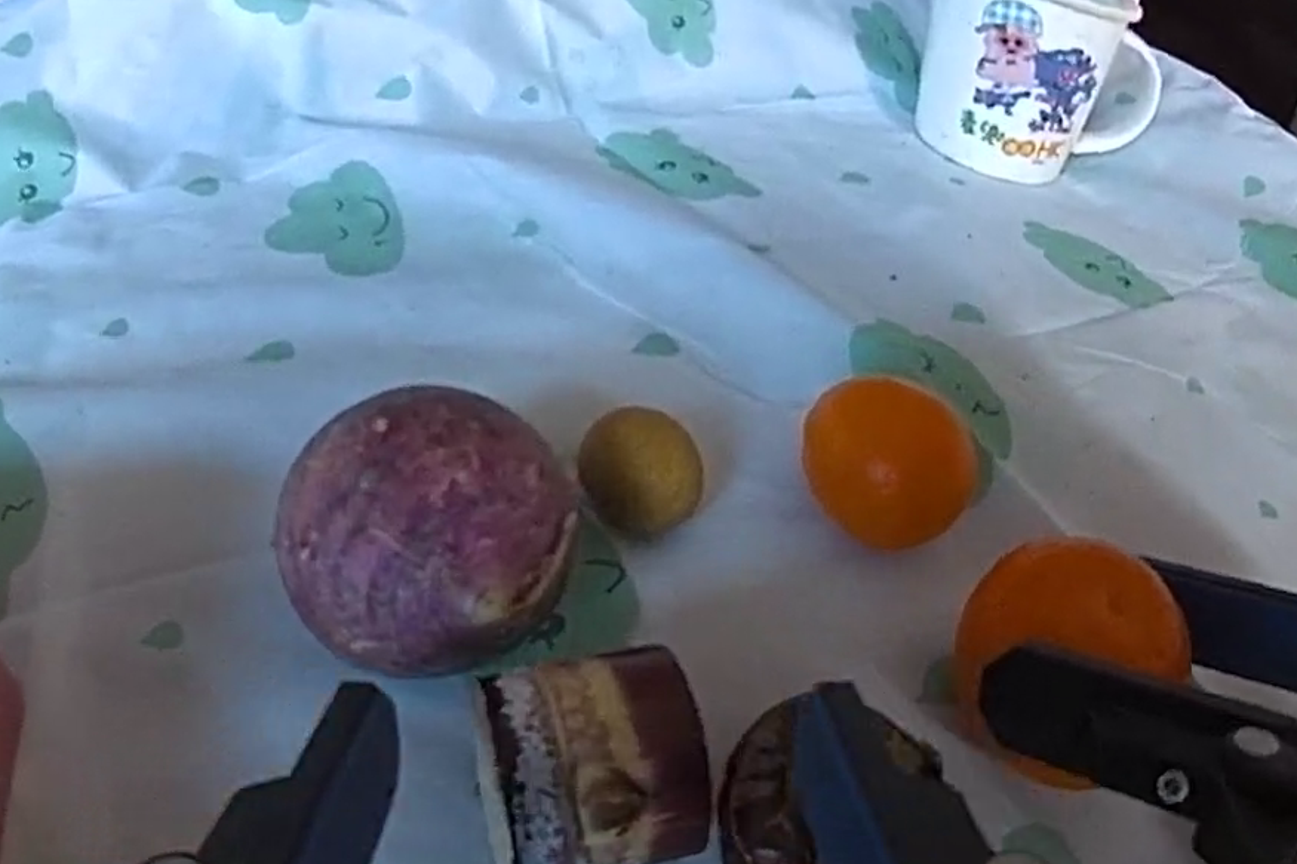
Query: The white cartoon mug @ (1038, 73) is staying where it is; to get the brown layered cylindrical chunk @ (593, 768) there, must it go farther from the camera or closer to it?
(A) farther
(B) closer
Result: (A) farther
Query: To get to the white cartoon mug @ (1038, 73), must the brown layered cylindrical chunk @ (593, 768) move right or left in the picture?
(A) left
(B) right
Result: (B) right
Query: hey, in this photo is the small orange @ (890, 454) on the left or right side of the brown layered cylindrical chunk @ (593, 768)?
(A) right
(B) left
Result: (A) right
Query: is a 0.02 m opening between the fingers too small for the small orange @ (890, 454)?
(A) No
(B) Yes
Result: (B) Yes
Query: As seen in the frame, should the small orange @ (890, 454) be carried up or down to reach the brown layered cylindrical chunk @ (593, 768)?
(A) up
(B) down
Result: (B) down
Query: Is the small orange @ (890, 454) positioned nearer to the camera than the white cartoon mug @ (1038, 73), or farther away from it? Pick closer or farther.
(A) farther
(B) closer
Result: (B) closer
